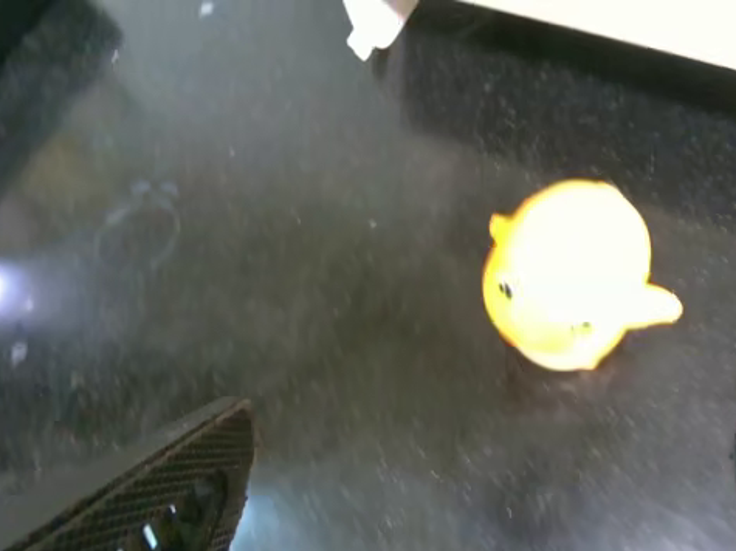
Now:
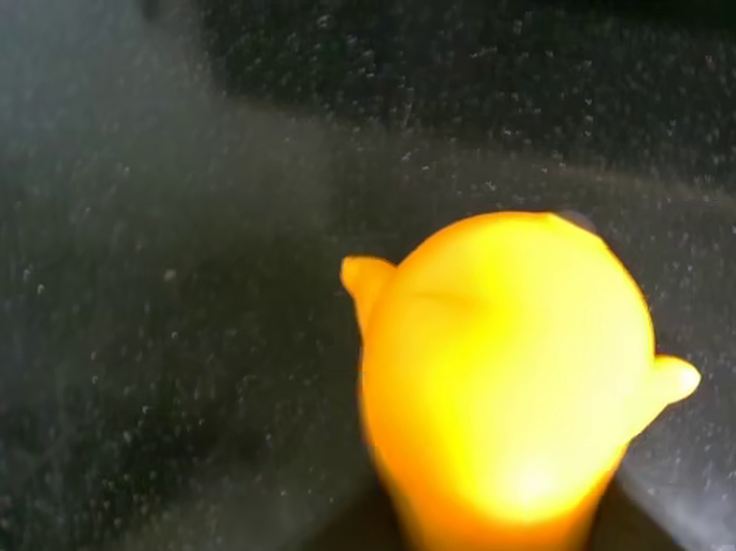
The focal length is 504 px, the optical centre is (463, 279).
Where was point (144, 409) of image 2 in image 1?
[348, 297]
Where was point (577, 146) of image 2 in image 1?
[641, 184]
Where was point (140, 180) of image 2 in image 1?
[362, 169]
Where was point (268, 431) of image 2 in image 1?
[418, 322]
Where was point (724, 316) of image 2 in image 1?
[723, 304]
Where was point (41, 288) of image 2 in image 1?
[299, 221]
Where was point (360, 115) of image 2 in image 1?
[502, 148]
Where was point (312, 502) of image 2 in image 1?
[437, 367]
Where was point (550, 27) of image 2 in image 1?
[636, 108]
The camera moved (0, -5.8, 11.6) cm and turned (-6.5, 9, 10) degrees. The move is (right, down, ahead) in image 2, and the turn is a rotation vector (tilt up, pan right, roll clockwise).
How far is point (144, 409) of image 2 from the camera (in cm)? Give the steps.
In image 1: (348, 297)
Lens distortion: small
Corrected for the turn = (348, 297) rotated by (6.5, -9, -10) degrees = (261, 267)
Parallax in y = 267 − 409 = -142 px
Pixels from centre = 267 − 279 = -12 px
Depth = (focal length × move down − pixels from centre × move ahead) ÷ parallax = (504 × (-5.8) − (-12) × 11.6) ÷ (-142) = (-2923.2 − (-139.2)) ÷ (-142) = -2784 ÷ (-142) = 19.6 cm
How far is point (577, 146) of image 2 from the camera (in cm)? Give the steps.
In image 1: (641, 184)
Lens distortion: small
Corrected for the turn = (641, 184) rotated by (6.5, -9, -10) degrees = (537, 106)
Parallax in x = 537 − 577 = -40 px
Pixels from centre = 537 − 463 = 74 px
Depth = (focal length × move right − pixels from centre × move ahead) ÷ parallax = (504 × 0 − 74 × 11.6) ÷ (-40) = (0 − 858.4) ÷ (-40) = -858.4 ÷ (-40) = 21.5 cm
